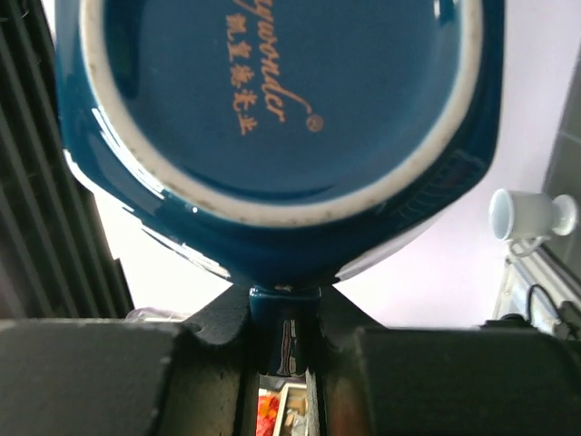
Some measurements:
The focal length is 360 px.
Operator: How far is it from pixel (x=356, y=221) over to pixel (x=3, y=176) (inches)?
Robot: 108.8
Operator: Which is the more faraway one, pixel (x=448, y=239) or pixel (x=3, y=176)?
Robot: pixel (x=3, y=176)
Operator: So how far away from us is pixel (x=24, y=137) in this picture (inches)?
Robot: 86.4
Operator: Which sits further from the lens, pixel (x=92, y=274) or pixel (x=356, y=221)?
Robot: pixel (x=92, y=274)
Operator: Give the depth of pixel (x=162, y=39) relative to the camera. (in inches)
Robot: 3.0
Operator: please estimate depth for pixel (x=316, y=411)
(in inches)
Robot: 2.7
Operator: What's the as-the-crow-flies distance from pixel (x=24, y=137) to pixel (x=162, y=39) (inches)?
Robot: 107.1
